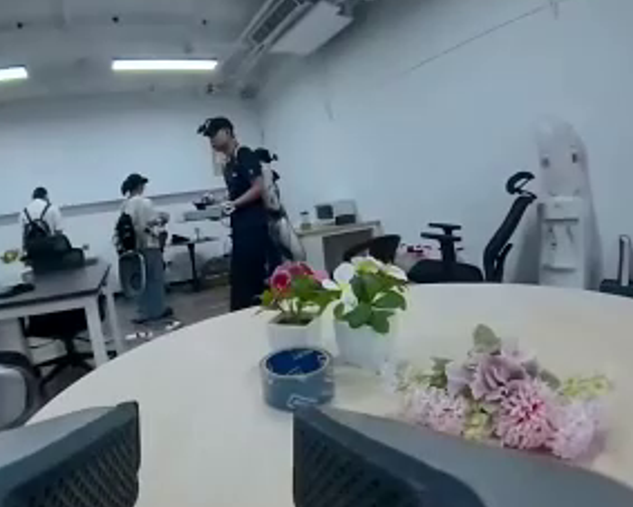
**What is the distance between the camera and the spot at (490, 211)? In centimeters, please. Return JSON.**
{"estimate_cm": 286.4}

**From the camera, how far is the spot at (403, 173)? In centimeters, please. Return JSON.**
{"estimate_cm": 353.2}

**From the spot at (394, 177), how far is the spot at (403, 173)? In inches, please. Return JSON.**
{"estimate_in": 5.0}

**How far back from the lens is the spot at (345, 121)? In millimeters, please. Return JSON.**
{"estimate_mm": 4039}

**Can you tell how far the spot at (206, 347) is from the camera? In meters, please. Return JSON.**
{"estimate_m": 0.600}

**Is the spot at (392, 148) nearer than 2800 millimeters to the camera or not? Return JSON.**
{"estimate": false}

